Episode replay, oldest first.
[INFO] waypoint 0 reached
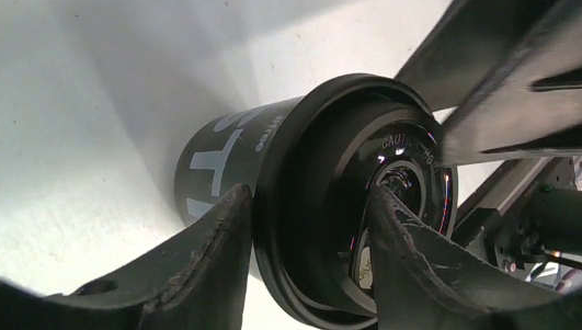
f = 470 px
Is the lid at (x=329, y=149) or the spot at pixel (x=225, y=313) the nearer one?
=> the spot at pixel (x=225, y=313)
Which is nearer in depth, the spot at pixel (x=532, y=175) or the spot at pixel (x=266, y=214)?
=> the spot at pixel (x=266, y=214)
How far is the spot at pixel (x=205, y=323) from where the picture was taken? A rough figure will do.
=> ~3 inches
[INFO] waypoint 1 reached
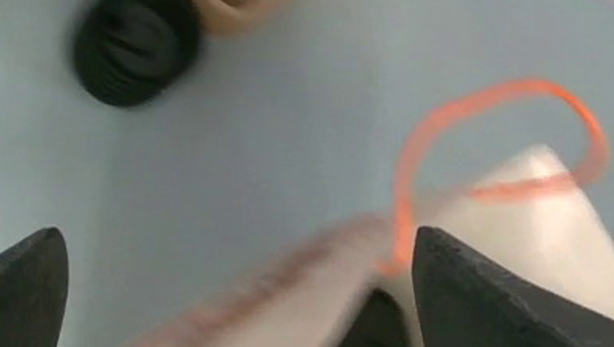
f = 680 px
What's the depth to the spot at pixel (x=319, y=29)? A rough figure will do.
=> ~26 inches
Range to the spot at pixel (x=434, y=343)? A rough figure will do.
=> ~5 inches
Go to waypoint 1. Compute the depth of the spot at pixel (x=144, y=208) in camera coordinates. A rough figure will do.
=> ~20 inches
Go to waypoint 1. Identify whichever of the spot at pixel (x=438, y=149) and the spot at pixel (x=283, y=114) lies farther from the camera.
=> the spot at pixel (x=438, y=149)
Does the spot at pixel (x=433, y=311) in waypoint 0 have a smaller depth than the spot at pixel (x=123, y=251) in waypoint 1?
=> yep
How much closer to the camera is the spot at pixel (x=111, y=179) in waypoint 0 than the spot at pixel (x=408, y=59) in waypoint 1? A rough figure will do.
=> 20 inches
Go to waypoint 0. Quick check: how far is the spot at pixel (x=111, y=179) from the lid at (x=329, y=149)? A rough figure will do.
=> ~4 inches
